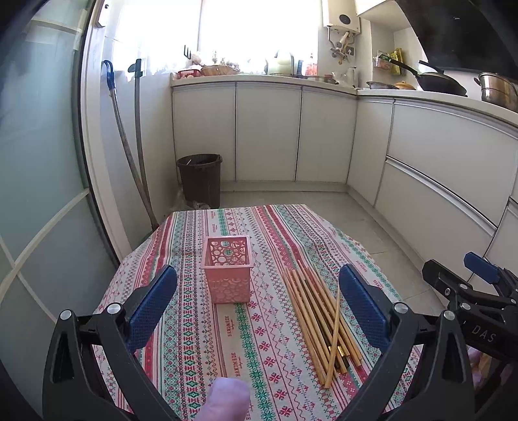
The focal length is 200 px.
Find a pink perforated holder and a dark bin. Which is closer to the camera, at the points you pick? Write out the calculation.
Pink perforated holder: pixel (227, 268), depth ≈ 27.8 cm
Dark bin: pixel (201, 180), depth ≈ 100.4 cm
Compare the depths: 27.8 < 100.4
Closer: pink perforated holder
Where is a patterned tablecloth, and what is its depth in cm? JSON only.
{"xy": [194, 327], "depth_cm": 27.7}
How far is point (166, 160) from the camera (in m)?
1.05
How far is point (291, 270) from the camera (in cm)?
40.5
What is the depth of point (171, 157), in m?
1.12
